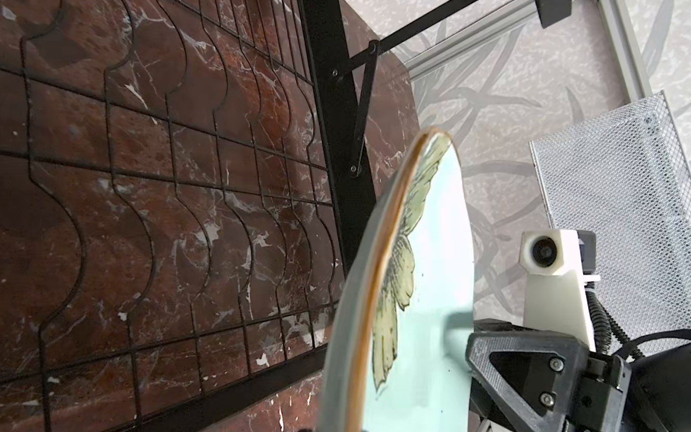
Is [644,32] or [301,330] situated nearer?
[301,330]

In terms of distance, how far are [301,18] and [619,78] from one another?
0.58 m

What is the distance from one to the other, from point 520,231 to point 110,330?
2.336 ft

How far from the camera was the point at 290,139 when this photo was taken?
14.71 inches

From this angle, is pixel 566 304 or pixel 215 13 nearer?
pixel 566 304

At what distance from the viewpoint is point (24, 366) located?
0.501 feet

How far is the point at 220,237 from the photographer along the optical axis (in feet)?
0.87

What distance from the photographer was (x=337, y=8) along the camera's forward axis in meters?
0.38

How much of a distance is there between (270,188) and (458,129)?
586mm

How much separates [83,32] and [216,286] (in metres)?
0.17

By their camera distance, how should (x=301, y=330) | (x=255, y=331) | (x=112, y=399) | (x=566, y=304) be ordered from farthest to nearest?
(x=301, y=330)
(x=255, y=331)
(x=566, y=304)
(x=112, y=399)

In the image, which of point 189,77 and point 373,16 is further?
point 373,16

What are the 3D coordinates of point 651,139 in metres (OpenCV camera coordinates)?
(0.458, -0.105, 0.541)

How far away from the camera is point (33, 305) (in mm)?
163

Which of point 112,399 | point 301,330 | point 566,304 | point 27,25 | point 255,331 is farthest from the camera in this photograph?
point 301,330

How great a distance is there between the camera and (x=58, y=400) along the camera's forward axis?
0.16m

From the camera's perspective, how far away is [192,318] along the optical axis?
0.742 feet

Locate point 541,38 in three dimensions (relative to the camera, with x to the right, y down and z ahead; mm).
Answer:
(383, -321, 724)

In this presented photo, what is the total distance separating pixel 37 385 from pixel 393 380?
0.16 metres

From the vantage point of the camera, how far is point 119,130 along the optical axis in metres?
0.22

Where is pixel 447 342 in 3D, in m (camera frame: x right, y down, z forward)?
(0.055, 0.065, 0.184)

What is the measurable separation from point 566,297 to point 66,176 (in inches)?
12.34

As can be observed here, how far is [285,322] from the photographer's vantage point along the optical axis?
0.30m
